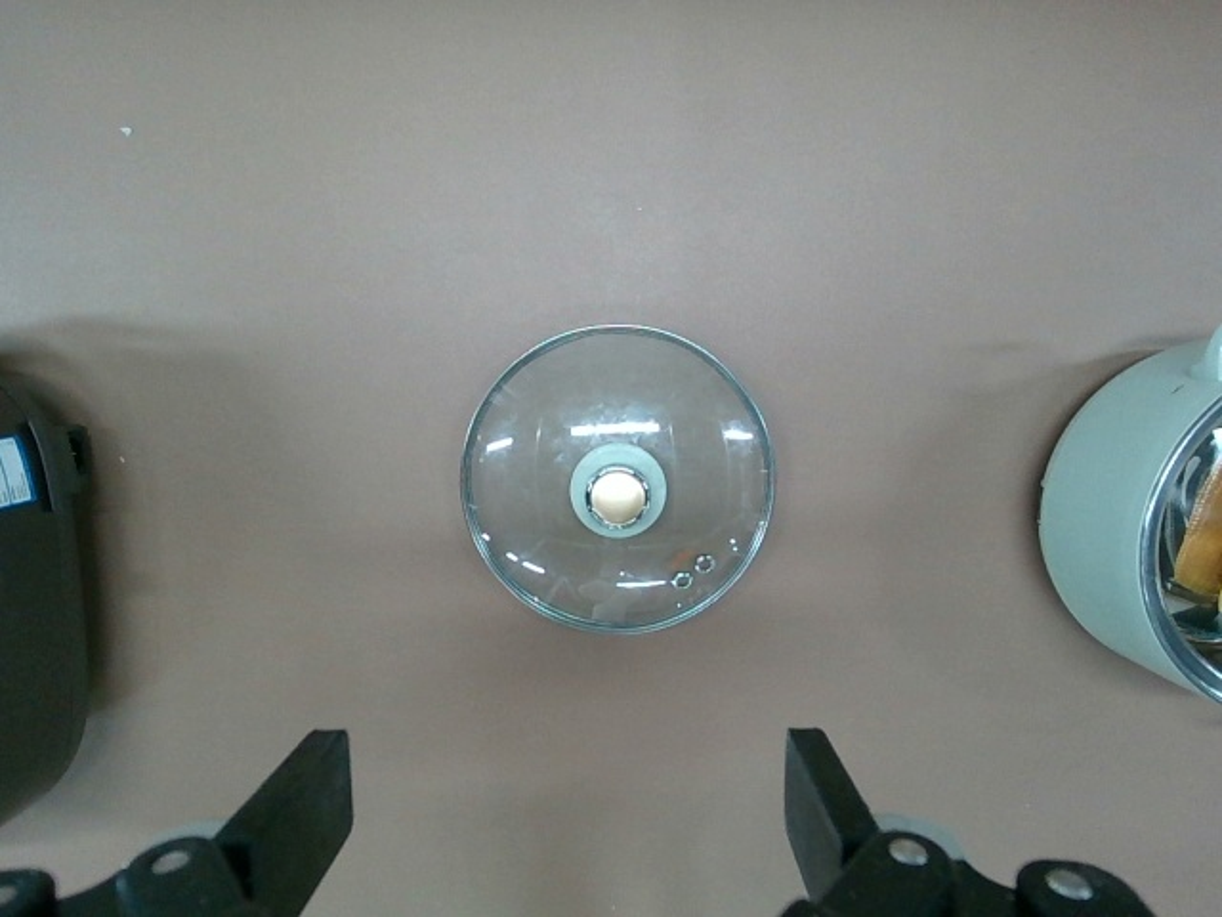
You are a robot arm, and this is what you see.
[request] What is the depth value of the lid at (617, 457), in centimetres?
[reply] 53.4 centimetres.
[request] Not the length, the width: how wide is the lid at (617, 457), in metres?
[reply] 0.237 metres.
